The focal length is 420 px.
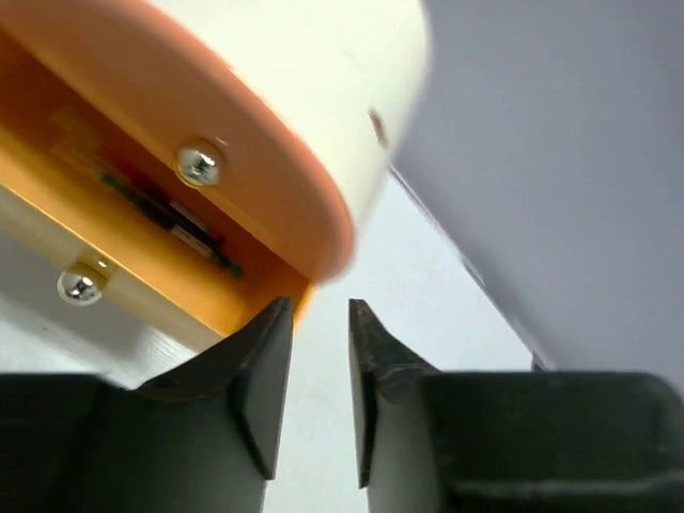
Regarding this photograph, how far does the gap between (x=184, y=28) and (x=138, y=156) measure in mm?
145

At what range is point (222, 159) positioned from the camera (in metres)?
0.20

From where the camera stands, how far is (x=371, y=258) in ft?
1.83

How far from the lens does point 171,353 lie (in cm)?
37.8

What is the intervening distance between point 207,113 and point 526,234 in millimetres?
558

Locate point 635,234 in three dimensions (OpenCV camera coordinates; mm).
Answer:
(392, -34, 539)

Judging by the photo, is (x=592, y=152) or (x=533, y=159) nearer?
(x=592, y=152)

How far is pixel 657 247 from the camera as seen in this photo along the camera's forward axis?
21.19 inches

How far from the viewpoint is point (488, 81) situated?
18.81 inches

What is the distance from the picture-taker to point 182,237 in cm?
29.3

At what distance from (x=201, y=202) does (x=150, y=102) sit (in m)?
0.12

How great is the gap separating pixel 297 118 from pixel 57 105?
0.575 ft

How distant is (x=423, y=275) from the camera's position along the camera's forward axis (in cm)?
62.4

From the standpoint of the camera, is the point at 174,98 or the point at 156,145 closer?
the point at 174,98

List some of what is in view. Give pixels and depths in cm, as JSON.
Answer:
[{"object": "drum", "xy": [320, 64], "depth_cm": 19.3}, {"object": "orange tray", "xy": [273, 172], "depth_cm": 19.5}]

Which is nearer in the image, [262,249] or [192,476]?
[192,476]

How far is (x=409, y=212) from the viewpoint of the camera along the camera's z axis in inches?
24.67

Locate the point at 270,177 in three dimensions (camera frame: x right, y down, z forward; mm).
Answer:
(-30, -39, 198)
